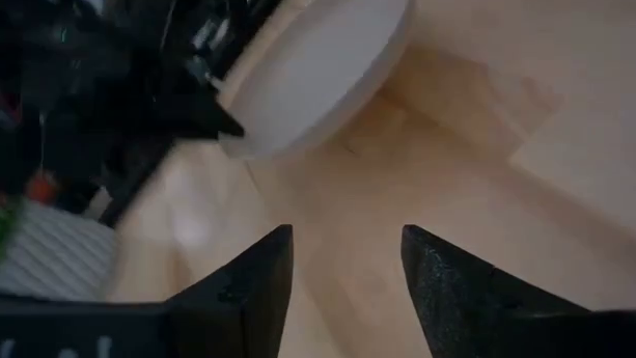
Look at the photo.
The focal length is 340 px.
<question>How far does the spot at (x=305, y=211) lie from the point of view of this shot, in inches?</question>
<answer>10.4 inches.</answer>
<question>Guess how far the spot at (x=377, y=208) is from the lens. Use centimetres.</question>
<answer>22.1 centimetres.</answer>
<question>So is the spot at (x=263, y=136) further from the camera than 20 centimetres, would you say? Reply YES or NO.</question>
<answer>YES.</answer>
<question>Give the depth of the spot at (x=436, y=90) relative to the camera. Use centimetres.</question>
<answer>23.4 centimetres.</answer>
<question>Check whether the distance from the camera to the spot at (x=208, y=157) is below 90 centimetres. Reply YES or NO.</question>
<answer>YES.</answer>
